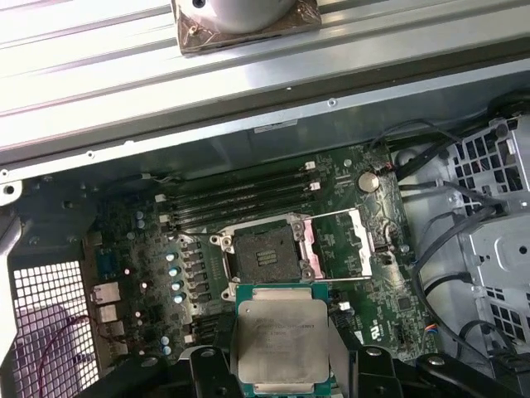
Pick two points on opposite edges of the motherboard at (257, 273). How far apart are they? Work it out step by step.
Actual span ≈ 30.1 cm
Edge pixels: (95, 300), (411, 248)
Apparent span = √((411 − 95)² + (300 − 248)²) = 320 px
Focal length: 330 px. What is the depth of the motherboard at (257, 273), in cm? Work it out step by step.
Depth = focal length × actual span ÷ apparent span = 330 × 30.1 ÷ 320 = 31.0 cm
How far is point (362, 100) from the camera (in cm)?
18.2
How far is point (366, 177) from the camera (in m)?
0.322
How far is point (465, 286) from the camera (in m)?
0.330
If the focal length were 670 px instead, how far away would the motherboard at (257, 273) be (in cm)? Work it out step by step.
Depth = focal length × actual span ÷ apparent span = 670 × 30.1 ÷ 320 = 63.0 cm
